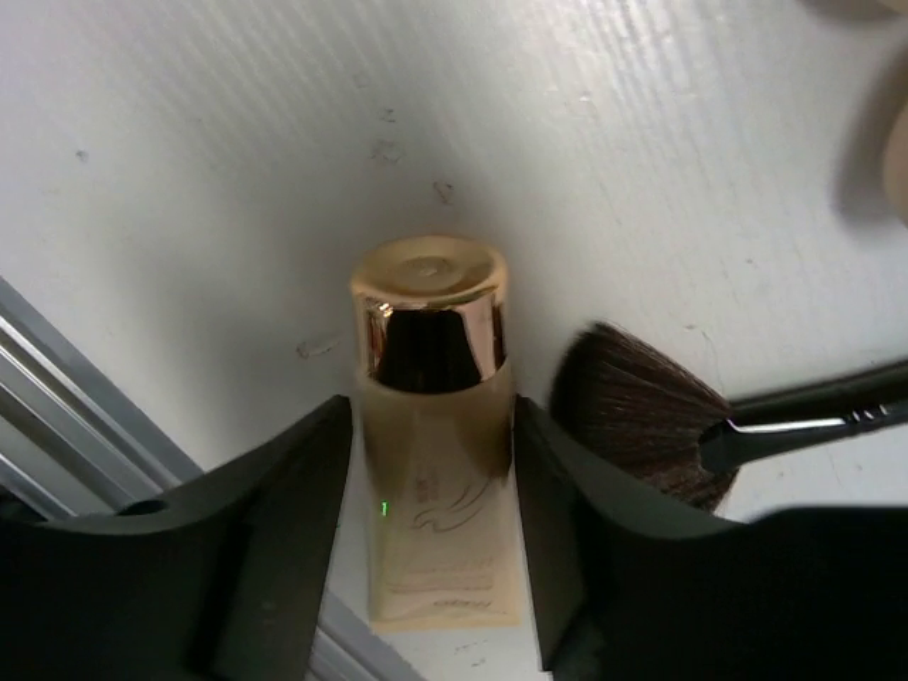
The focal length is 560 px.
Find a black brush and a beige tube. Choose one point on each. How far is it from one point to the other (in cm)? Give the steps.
Black brush: pixel (629, 403), depth ≈ 14.5 cm
Beige tube: pixel (436, 386), depth ≈ 11.8 cm
Offset in the image plane ≈ 5.0 cm
Depth offset = 14.5 - 11.8 = 2.7 cm
Straight-line distance = √(offset in the image plane² + depth offset²) = √(5.0² + 2.7²) = 5.7 cm
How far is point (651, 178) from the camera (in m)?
0.123
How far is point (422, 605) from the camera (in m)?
0.152
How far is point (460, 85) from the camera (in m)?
0.114
